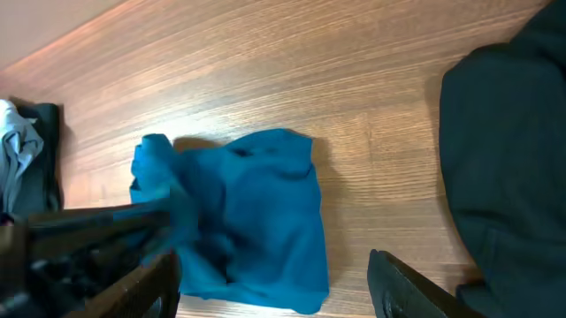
In this photo, of the spot at column 287, row 253 and the spot at column 46, row 129, the one closer to the camera is the spot at column 287, row 253.
Of the spot at column 445, row 36 and the spot at column 156, row 64, the one sitting further away is the spot at column 156, row 64.
The spot at column 287, row 253 and the spot at column 445, row 36 are 10.9 inches apart.
